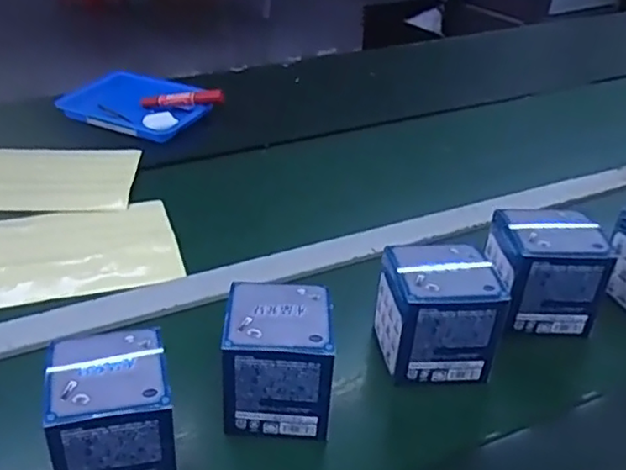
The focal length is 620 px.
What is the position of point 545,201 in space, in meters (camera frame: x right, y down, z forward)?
(0.295, -0.044, 0.854)

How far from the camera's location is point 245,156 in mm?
905

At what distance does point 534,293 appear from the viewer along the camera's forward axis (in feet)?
1.97

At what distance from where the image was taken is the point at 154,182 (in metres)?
0.82

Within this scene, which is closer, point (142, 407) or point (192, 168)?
point (142, 407)

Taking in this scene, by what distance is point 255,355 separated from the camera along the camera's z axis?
44.9 cm

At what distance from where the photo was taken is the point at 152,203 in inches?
30.78

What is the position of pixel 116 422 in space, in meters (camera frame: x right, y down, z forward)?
(-0.127, 0.120, 0.388)

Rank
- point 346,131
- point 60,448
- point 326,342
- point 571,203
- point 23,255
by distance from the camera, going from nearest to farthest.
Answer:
point 60,448 < point 326,342 < point 23,255 < point 571,203 < point 346,131

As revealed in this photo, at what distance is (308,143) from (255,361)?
22.43 inches

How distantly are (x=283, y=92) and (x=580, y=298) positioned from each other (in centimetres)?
65.2

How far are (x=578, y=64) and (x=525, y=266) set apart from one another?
4.075 feet

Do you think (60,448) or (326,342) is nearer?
(60,448)

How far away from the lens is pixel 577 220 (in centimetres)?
63.0

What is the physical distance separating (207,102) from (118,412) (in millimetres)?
691

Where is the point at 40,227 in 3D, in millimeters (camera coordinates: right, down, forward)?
(-329, -9, 715)

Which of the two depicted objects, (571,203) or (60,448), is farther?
(571,203)

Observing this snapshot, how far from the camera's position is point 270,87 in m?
1.10

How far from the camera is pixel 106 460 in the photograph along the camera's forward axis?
40.0 centimetres

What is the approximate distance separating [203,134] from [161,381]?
1.915 feet

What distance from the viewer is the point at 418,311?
1.681ft

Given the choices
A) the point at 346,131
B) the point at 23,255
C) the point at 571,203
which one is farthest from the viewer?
the point at 346,131

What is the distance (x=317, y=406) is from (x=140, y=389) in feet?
0.47
